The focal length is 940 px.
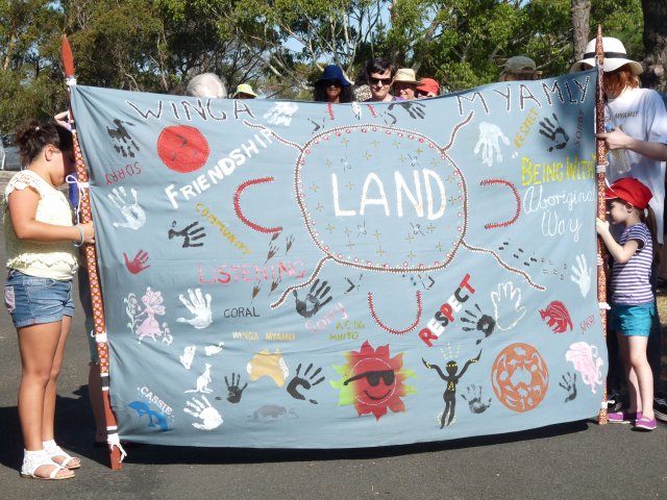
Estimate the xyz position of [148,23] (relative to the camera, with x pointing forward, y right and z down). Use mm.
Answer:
(34375, -6796, -8327)

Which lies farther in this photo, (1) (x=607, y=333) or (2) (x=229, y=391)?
(1) (x=607, y=333)

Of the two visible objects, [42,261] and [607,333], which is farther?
[607,333]

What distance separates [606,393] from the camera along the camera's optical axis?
16.4 feet

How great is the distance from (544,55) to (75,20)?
18.1 metres

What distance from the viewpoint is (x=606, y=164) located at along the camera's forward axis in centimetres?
500

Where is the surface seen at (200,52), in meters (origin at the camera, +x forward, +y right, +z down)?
(37.66, -5.35, -7.95)

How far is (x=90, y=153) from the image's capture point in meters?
4.31

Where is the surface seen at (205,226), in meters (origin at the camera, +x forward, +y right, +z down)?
(4.35, -0.59, -0.11)

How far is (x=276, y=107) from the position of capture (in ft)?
14.9

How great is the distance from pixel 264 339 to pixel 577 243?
1731 millimetres

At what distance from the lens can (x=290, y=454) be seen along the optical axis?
463 centimetres

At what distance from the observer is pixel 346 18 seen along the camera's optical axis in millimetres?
28922

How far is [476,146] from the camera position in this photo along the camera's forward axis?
4.70 meters

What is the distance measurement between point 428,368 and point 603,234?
1.21 metres

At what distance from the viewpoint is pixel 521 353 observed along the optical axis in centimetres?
470

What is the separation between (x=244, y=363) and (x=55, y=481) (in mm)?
1016

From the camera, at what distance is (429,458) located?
453cm

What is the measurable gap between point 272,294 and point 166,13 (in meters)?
31.4

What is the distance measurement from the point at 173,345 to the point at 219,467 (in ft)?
2.10
